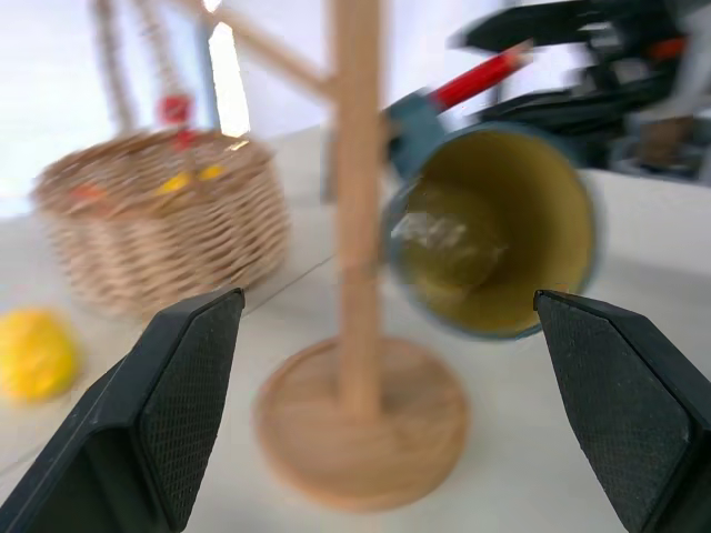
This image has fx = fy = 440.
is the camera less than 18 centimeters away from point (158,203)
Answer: no
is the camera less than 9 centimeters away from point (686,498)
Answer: yes
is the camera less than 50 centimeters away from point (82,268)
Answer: yes
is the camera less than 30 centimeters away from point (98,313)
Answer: no
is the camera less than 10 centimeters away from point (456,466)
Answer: no
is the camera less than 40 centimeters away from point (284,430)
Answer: yes
